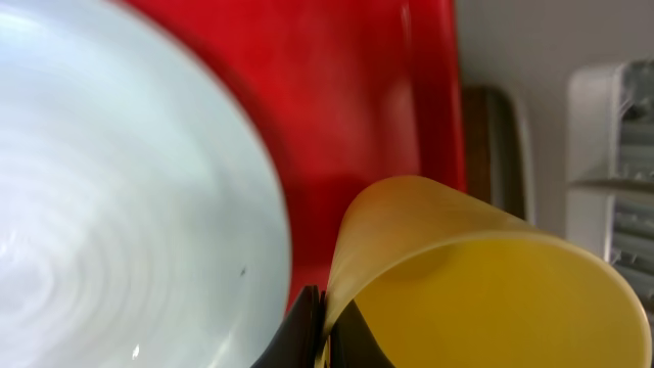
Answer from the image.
is the tray located at (x=358, y=102) behind the spot at (x=495, y=165) depth-wise
(Y/N)
N
What's the z-distance of the spot at (x=249, y=182) from the camera?
about 123 millimetres
I'd like the distance from the camera to the spot at (x=468, y=101).
about 169 millimetres
What's the as-the-crow-flies distance from the tray located at (x=358, y=102) to the spot at (x=495, y=165)?
about 83 millimetres
the depth at the spot at (x=522, y=167)?
about 159 millimetres
Distance of the spot at (x=80, y=219) from the lens?
about 110 millimetres
From where this photo was taken, how far away is the spot at (x=51, y=102)?
about 101 millimetres
